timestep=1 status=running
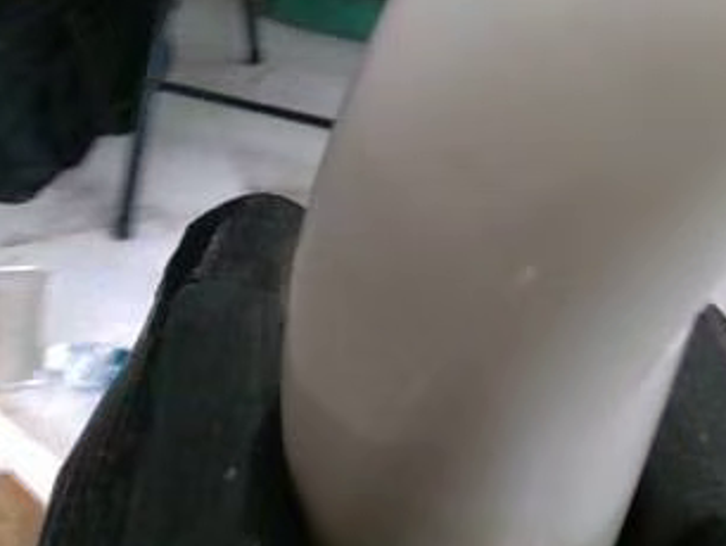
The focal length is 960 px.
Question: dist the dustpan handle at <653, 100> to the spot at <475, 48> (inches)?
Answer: 0.6

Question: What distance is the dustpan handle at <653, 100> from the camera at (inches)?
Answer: 2.7

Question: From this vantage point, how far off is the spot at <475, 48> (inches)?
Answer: 2.9

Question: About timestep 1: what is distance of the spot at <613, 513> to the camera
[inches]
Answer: 2.6

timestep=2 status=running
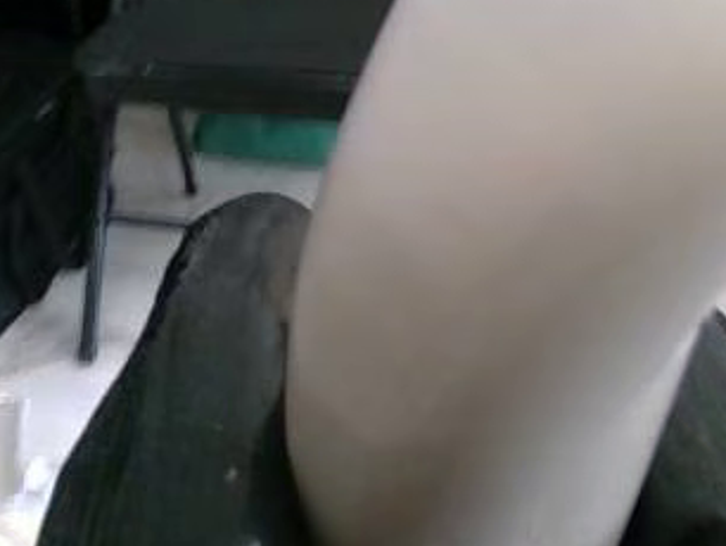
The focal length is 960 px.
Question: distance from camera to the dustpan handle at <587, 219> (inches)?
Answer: 2.7

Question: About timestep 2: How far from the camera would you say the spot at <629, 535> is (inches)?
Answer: 2.7

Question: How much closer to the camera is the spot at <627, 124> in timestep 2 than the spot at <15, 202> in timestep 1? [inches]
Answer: 40.2

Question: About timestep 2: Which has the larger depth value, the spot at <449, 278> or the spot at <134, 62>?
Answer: spot at <134, 62>

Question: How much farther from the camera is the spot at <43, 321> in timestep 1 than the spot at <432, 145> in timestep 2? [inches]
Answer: 35.2

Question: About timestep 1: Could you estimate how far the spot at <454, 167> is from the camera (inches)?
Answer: 3.0

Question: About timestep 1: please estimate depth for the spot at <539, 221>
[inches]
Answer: 2.9

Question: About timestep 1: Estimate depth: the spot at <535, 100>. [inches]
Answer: 2.8

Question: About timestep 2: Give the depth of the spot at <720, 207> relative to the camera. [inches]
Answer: 2.7

